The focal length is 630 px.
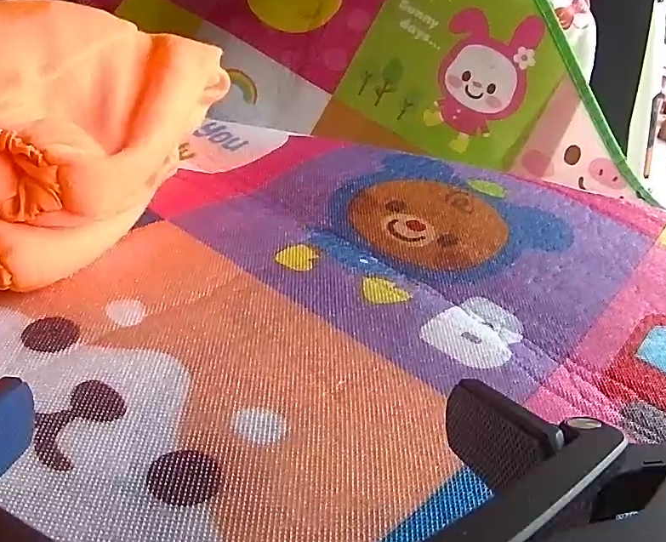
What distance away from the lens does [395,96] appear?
614 millimetres

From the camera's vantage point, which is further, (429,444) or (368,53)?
(368,53)

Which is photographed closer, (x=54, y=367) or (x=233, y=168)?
(x=54, y=367)

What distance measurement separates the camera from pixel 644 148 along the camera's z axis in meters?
1.497

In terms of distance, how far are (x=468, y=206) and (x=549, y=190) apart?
6.8 cm

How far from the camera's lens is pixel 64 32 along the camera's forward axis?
0.279 metres

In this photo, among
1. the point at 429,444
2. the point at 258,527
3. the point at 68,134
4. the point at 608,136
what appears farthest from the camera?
the point at 608,136

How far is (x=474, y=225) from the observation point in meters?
0.329

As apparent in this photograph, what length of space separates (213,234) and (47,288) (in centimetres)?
8.8

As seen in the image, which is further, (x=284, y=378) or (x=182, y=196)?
(x=182, y=196)

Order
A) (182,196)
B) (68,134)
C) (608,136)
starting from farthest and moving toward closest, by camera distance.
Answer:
(608,136) → (182,196) → (68,134)

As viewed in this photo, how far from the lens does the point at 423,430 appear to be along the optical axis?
207 mm

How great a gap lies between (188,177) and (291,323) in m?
0.147

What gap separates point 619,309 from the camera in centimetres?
28.0

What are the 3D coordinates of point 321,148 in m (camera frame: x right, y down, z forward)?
(-0.007, -0.077, 0.394)

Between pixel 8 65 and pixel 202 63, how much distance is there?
11.1cm

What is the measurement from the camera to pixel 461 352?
246mm

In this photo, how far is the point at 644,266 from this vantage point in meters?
0.314

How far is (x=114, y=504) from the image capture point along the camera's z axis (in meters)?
0.164

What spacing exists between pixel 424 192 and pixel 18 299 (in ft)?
0.728

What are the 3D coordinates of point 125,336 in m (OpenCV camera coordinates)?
(-0.078, 0.025, 0.230)

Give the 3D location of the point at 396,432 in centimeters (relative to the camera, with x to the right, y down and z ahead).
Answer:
(2.2, 5.3, 20.5)

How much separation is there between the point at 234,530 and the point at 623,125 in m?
1.265
